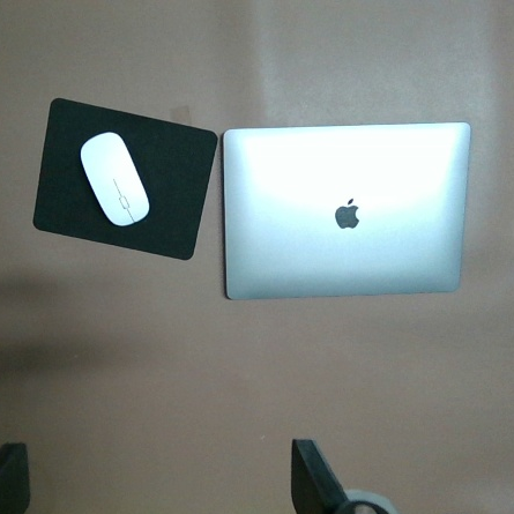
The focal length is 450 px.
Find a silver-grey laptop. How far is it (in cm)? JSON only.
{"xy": [340, 210], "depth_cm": 55.5}
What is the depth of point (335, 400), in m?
0.611
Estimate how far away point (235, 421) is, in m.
0.616
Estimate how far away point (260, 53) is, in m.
0.527
